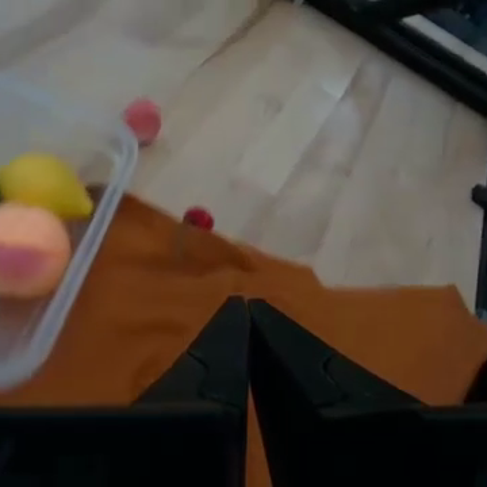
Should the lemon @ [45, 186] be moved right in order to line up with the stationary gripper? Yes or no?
Yes
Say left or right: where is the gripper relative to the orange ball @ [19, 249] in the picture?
Right
